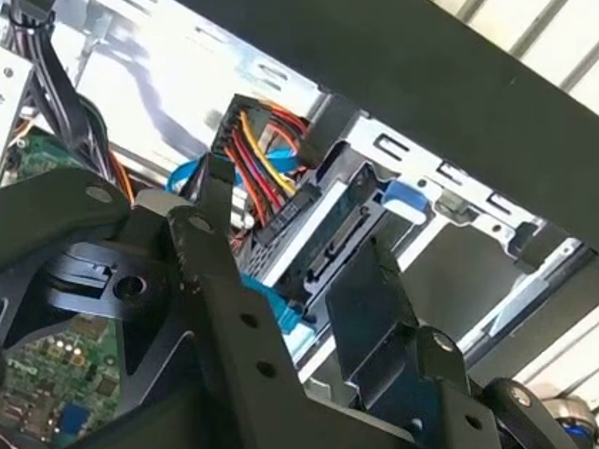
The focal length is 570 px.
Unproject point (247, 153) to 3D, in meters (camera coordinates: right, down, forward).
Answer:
(-0.019, -0.026, 0.206)

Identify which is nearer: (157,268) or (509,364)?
(157,268)

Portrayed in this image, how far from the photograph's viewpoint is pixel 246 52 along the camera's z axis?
17.3cm

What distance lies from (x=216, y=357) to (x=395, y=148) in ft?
0.41

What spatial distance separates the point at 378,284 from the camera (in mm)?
152

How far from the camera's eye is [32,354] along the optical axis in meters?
0.44

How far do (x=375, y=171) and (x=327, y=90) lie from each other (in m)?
0.05

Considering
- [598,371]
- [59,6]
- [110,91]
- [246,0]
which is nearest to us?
[246,0]

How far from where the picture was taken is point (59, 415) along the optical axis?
462mm

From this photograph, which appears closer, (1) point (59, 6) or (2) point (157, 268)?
(2) point (157, 268)

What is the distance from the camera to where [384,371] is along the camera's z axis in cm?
13.1

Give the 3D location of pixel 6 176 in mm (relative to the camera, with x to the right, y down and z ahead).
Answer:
(-192, -32, 357)

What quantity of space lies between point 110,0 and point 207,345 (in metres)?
0.12

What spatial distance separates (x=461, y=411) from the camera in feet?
0.33

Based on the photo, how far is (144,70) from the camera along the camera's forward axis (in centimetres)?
34.5

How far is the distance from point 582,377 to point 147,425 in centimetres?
49.6

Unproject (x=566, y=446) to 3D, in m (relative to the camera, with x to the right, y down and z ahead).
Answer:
(0.052, 0.044, 0.112)

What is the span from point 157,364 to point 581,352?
1.483 ft

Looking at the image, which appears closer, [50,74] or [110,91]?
[50,74]

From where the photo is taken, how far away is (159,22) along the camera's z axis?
0.551ft

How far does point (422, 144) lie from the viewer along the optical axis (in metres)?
0.19

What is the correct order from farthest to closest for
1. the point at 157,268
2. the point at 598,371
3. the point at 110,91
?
the point at 598,371 → the point at 110,91 → the point at 157,268

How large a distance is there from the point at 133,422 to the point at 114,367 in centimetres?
40.7
